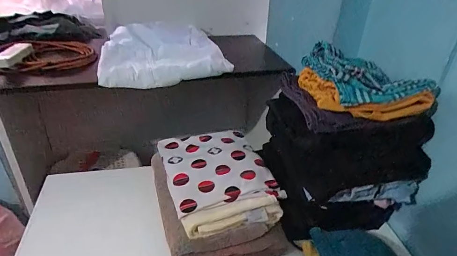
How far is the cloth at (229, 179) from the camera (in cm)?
69.6
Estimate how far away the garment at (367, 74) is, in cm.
59.0
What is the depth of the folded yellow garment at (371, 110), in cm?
59.3
